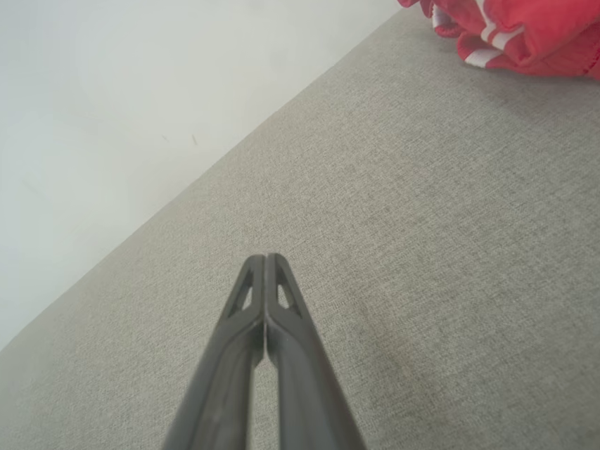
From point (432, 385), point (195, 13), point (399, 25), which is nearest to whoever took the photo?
point (432, 385)

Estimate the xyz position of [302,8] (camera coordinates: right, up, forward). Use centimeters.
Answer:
(0.3, 30.9, 51.9)

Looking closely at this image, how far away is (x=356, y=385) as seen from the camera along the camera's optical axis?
154 millimetres

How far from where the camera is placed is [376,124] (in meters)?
0.264

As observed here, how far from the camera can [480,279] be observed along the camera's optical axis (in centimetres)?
15.4

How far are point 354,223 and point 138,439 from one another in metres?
0.195

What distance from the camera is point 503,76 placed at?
22.1 centimetres

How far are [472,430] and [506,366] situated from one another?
0.089 feet

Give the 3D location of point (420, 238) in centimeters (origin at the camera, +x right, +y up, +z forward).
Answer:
(6.2, -0.7, 18.2)

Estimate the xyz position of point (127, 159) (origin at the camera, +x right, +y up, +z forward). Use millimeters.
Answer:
(-293, 111, 583)

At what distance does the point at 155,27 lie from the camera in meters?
0.494

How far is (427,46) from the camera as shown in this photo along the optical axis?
0.300 meters

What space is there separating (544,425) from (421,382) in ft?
0.140

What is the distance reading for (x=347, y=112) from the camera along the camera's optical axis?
0.991 ft

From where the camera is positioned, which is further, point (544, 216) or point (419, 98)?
point (419, 98)

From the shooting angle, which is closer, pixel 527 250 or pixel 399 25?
pixel 527 250

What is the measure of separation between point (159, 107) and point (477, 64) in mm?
466

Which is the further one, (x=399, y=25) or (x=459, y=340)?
(x=399, y=25)

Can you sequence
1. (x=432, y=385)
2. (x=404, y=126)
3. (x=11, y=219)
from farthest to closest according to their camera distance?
(x=11, y=219) → (x=404, y=126) → (x=432, y=385)

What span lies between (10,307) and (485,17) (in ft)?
3.061

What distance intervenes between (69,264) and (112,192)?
0.664 feet

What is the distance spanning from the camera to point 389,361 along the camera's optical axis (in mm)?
153

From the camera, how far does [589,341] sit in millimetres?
122
